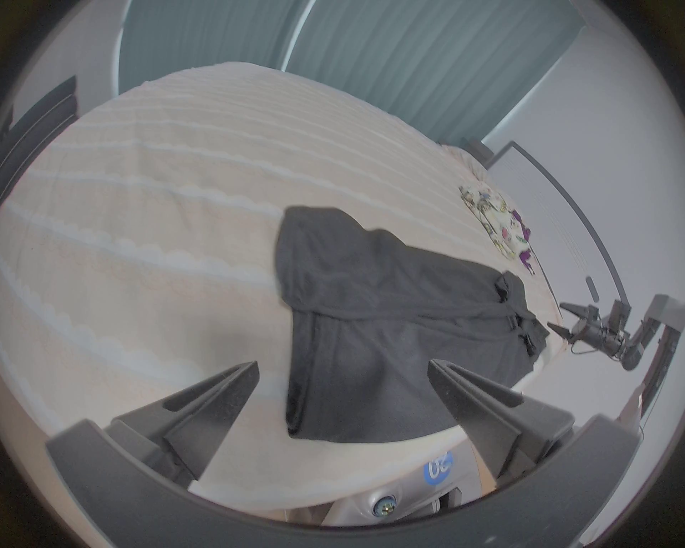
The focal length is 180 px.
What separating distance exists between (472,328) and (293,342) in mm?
236

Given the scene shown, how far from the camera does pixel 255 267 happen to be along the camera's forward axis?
140mm

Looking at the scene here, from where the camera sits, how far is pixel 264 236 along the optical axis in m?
0.157

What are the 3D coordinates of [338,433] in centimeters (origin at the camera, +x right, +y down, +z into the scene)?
(-0.2, 10.3, 9.7)

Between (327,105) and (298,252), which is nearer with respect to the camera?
(298,252)

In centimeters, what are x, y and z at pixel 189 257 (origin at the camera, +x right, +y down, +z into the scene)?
(-11.7, -1.3, 11.9)

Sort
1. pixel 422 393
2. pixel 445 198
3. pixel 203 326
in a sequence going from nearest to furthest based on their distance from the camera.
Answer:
1. pixel 203 326
2. pixel 422 393
3. pixel 445 198

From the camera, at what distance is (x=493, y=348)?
215 millimetres

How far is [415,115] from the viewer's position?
1170 millimetres

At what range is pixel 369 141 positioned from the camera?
16.22 inches

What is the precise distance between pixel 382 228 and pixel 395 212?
6.5cm

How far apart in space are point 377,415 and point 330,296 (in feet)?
0.322

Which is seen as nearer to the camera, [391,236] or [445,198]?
[391,236]

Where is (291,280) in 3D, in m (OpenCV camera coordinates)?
(-0.039, 0.005, 0.145)

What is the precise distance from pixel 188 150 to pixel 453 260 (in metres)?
0.414

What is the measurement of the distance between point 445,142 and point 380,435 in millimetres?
2071

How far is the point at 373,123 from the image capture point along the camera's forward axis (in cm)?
55.3

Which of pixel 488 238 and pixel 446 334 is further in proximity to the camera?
pixel 488 238

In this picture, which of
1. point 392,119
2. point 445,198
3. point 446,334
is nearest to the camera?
point 446,334

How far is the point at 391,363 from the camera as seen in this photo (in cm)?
13.9

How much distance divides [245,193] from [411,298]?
0.205m

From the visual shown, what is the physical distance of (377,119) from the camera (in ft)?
2.099

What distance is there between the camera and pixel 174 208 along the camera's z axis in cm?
12.9
